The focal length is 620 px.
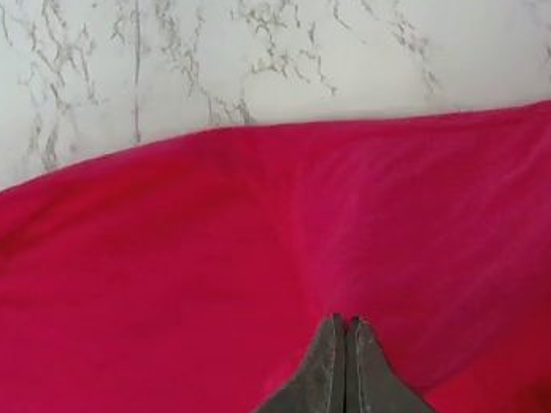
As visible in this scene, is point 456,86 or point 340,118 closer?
point 456,86

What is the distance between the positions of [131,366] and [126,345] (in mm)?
12

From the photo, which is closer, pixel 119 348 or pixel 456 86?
pixel 456 86

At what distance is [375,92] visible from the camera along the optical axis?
0.983 ft

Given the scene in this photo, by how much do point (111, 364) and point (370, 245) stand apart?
7.14 inches

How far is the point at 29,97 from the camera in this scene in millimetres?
430

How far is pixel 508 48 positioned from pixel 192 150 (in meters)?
0.167

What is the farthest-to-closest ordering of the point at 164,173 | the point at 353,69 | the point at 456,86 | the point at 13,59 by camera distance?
the point at 13,59, the point at 164,173, the point at 353,69, the point at 456,86

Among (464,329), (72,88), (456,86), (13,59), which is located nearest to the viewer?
(464,329)

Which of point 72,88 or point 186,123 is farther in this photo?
point 72,88

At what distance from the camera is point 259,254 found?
0.323 m

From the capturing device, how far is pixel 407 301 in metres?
0.263

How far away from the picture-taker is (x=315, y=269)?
296mm

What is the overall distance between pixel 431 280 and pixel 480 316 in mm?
26

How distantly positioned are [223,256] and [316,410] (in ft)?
0.808

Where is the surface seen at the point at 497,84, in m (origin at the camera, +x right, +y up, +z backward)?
(0.098, 0.054, -0.268)

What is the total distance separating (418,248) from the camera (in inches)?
10.52

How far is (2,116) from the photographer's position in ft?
1.452

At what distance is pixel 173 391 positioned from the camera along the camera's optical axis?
0.344 metres

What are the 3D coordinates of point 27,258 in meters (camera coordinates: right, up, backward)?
(-0.151, -0.033, -0.401)

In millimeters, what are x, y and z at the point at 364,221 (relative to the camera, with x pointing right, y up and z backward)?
(41, -7, -280)

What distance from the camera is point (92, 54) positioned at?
0.403m

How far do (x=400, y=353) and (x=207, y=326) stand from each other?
11.9 centimetres
